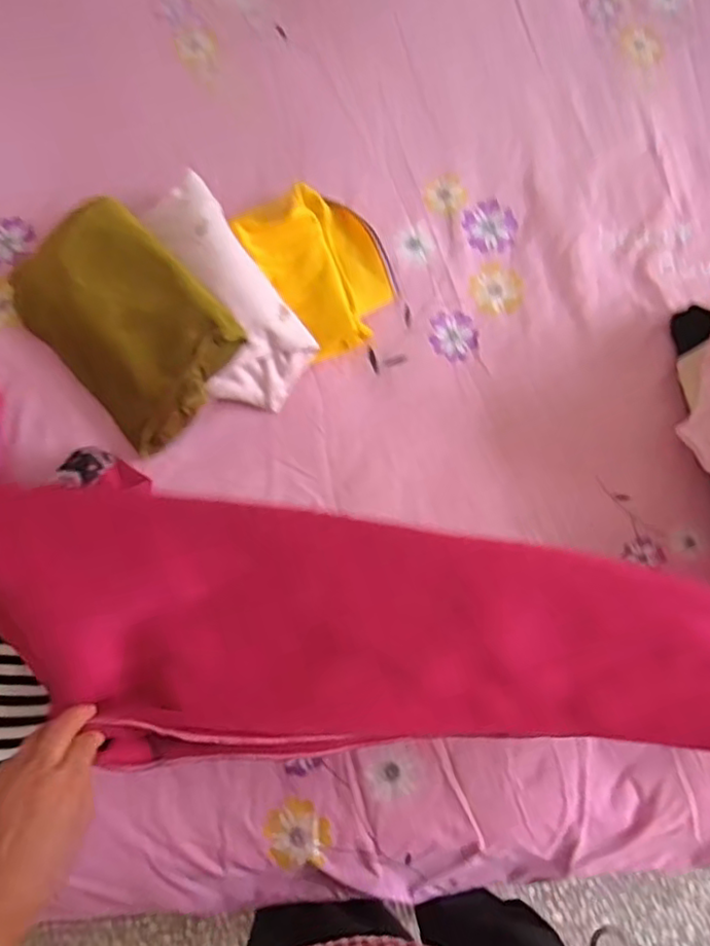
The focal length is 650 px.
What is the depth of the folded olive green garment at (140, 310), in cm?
73.8
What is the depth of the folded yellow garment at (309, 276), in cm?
77.9
